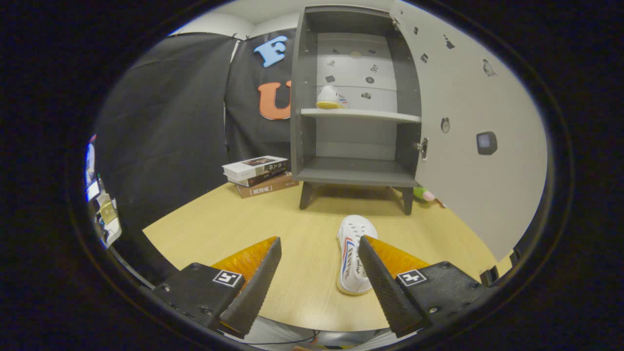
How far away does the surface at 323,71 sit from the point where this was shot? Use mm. 542
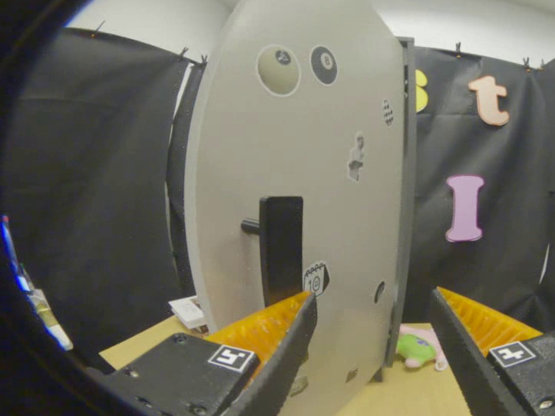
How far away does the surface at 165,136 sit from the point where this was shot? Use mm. 1130
